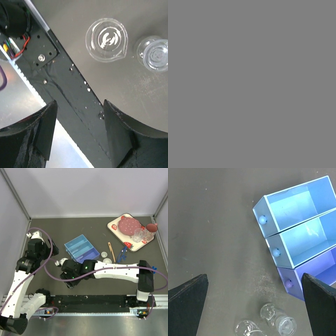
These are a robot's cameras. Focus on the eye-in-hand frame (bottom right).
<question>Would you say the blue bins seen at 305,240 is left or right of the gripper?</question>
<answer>Right</answer>
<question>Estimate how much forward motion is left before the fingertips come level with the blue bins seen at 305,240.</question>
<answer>Roughly 22.1 centimetres</answer>
